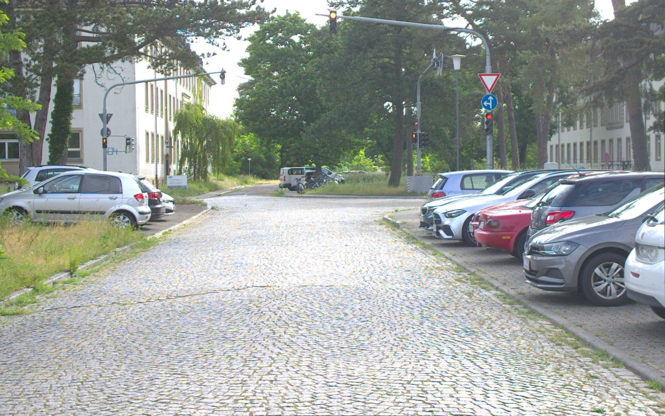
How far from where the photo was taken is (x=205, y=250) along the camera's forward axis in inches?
884

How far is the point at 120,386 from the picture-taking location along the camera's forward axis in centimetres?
837

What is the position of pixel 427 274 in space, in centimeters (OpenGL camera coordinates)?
(142, -102, -1732)

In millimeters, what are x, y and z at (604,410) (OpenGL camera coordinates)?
(1789, -1344, -7752)

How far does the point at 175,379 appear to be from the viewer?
8508mm

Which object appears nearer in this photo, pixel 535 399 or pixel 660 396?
pixel 535 399

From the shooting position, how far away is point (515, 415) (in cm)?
746

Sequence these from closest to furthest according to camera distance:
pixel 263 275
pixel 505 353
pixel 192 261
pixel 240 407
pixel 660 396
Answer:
pixel 240 407 → pixel 660 396 → pixel 505 353 → pixel 263 275 → pixel 192 261

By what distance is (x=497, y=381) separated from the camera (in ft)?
28.0

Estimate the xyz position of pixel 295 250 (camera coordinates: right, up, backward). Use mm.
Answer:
(-627, -851, -21742)

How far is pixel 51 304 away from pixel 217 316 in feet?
9.27

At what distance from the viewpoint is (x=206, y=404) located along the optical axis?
25.2 ft

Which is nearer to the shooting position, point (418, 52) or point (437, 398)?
point (437, 398)

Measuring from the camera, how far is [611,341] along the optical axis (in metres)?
10.9

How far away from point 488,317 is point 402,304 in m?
1.31

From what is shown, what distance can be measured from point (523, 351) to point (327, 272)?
24.0 feet

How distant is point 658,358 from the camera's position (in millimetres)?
9919

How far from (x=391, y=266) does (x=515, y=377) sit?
32.7 feet

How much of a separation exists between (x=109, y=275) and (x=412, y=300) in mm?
5892

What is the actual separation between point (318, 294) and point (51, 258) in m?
5.66

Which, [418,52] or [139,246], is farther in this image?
[418,52]

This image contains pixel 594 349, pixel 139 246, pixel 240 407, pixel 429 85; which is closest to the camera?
pixel 240 407

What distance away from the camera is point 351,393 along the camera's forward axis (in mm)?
8002
